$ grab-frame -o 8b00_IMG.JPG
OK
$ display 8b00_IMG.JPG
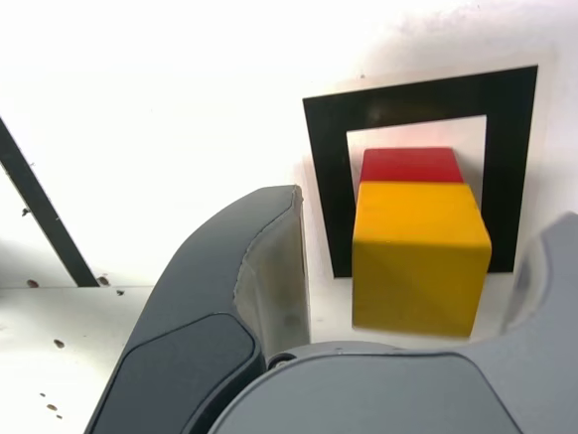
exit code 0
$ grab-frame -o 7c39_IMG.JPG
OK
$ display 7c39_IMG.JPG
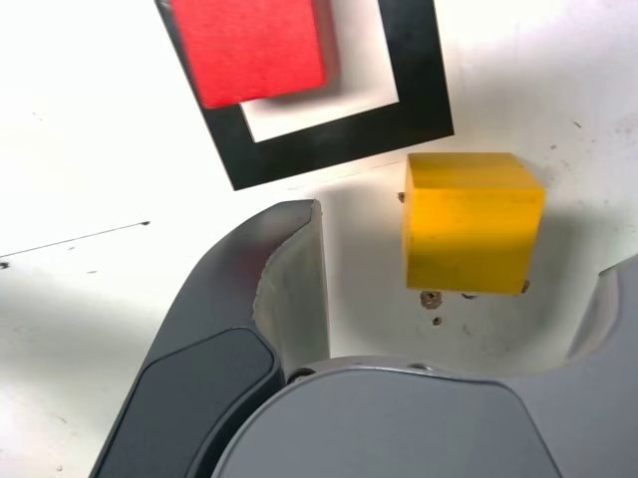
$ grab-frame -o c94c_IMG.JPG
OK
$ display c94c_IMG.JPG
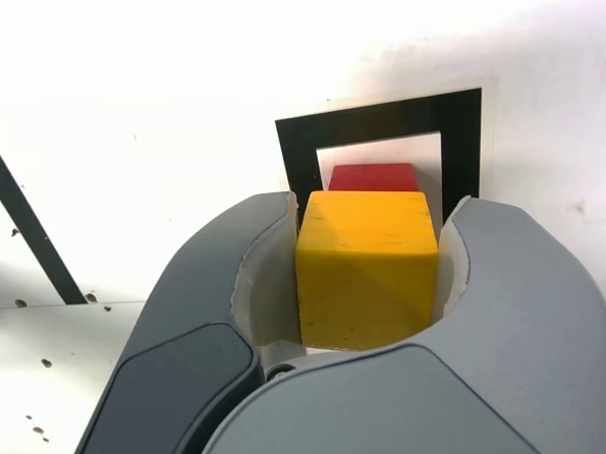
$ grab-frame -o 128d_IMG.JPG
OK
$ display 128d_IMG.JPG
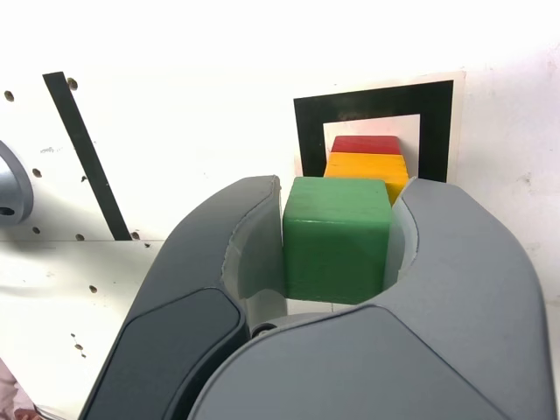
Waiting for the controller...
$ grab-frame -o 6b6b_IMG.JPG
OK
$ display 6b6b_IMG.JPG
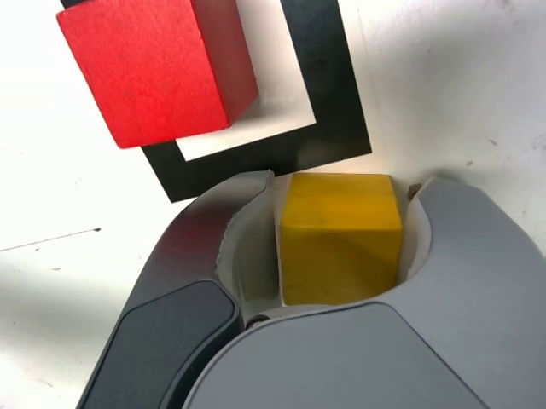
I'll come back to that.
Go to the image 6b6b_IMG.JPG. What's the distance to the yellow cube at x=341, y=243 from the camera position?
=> 111 millimetres
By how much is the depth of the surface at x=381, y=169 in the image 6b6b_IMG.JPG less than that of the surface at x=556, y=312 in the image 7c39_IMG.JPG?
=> 46 millimetres
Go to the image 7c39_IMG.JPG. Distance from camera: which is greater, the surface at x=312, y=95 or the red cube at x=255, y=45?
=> The surface at x=312, y=95
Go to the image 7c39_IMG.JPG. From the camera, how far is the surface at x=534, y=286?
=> 178 millimetres
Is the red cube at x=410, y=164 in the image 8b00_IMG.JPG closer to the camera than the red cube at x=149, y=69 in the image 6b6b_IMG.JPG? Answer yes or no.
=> No
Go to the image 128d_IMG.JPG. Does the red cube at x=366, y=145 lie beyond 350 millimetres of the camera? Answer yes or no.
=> No
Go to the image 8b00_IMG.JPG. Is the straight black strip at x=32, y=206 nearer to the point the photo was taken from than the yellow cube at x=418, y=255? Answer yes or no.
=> No
